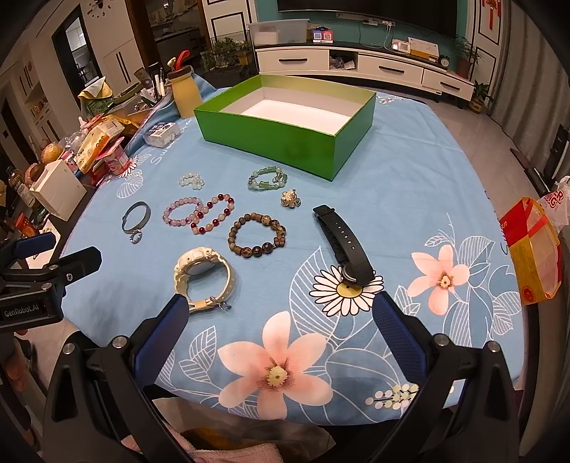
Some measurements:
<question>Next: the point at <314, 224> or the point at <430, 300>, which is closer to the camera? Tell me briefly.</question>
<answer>The point at <430, 300> is closer to the camera.</answer>
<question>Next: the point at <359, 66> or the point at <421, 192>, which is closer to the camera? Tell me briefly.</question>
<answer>The point at <421, 192> is closer to the camera.</answer>
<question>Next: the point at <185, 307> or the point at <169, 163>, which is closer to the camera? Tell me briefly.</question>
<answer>The point at <185, 307> is closer to the camera.</answer>
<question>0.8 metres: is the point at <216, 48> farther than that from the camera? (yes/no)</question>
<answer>yes</answer>
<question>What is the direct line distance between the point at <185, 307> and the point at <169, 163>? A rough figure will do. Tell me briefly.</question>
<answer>0.35 metres</answer>
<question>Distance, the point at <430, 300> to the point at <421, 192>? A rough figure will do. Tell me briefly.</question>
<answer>About 0.16 metres, straight-line.</answer>
